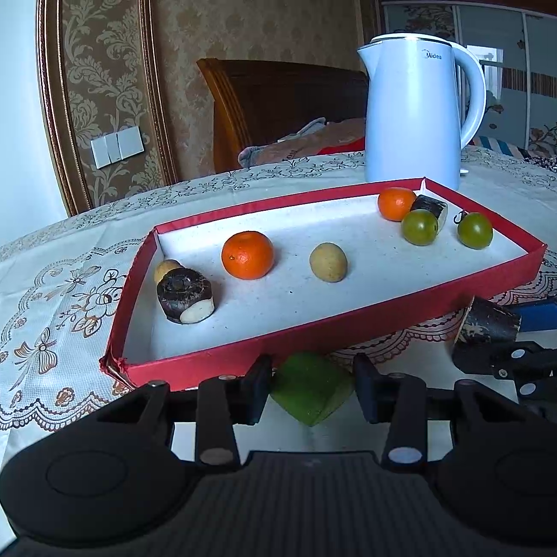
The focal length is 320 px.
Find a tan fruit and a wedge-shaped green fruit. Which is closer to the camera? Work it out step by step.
Tan fruit: pixel (329, 262), depth ≈ 23.5 cm
Wedge-shaped green fruit: pixel (311, 392), depth ≈ 13.2 cm
Comparison: 13.2 < 23.5
Closer: wedge-shaped green fruit
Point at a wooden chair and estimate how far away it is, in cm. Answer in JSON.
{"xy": [281, 112], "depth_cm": 129.4}
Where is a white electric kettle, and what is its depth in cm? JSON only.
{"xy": [418, 112], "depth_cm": 36.4}
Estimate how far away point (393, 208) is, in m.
0.311
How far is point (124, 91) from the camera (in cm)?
71.5
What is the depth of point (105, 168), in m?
0.746
